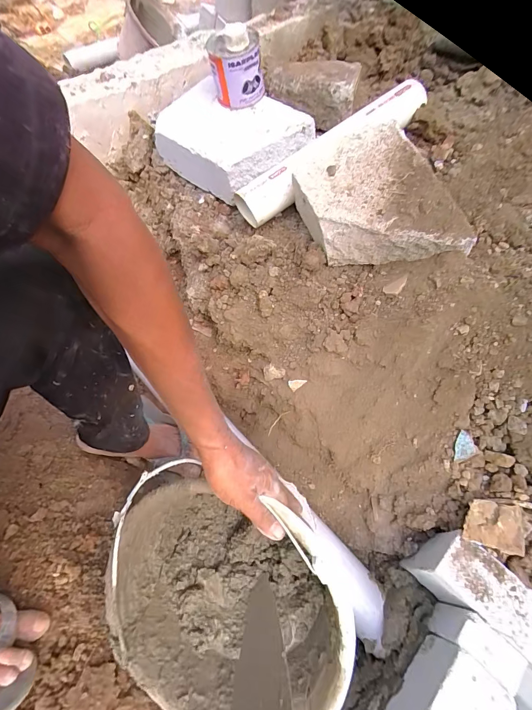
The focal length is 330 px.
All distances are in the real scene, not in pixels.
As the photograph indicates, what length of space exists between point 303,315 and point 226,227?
10.58 inches

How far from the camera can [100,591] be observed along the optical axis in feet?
1.496

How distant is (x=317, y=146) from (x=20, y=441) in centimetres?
74.1

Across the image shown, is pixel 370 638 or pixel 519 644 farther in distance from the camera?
pixel 370 638

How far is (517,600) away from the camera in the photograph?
42.6 centimetres

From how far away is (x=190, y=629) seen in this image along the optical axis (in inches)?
17.53

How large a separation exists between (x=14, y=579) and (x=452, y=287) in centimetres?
76.4

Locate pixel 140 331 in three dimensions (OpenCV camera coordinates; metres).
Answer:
(-0.099, -0.018, 0.258)

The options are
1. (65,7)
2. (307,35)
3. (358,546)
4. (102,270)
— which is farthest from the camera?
(65,7)

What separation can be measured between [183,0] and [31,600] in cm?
238.3

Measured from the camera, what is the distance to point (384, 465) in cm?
58.5

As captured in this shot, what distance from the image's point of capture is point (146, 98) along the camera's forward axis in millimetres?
756

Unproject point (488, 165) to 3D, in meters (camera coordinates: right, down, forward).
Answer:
(0.400, -0.339, 0.590)

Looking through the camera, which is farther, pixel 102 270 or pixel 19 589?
pixel 19 589

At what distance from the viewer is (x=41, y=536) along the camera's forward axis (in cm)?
49.3

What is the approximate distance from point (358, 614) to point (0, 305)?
2.159 ft

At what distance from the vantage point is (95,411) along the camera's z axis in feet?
1.526

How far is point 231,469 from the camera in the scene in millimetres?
345

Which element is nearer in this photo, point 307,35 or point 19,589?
point 19,589

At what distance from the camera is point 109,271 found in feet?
0.743

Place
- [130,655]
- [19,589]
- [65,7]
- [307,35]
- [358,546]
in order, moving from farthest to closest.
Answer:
[65,7] > [307,35] > [358,546] > [19,589] > [130,655]

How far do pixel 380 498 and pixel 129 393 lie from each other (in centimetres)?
46.4

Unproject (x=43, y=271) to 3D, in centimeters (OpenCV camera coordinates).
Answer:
(-18.3, -6.8, 26.9)
